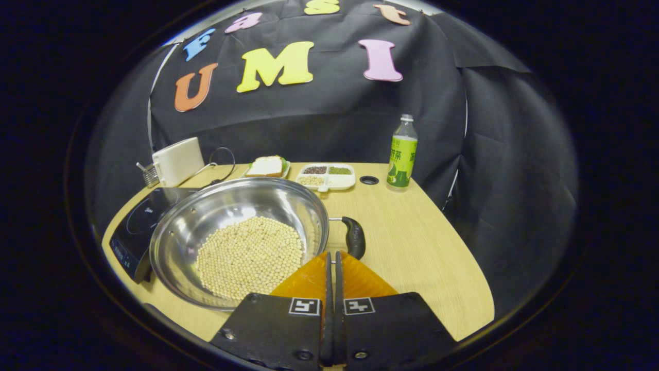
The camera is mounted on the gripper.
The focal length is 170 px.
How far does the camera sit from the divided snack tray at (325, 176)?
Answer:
~18.2 inches
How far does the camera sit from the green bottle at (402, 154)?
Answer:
~13.8 inches
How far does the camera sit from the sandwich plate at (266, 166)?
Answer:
~19.1 inches
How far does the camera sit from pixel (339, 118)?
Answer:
~25.0 inches
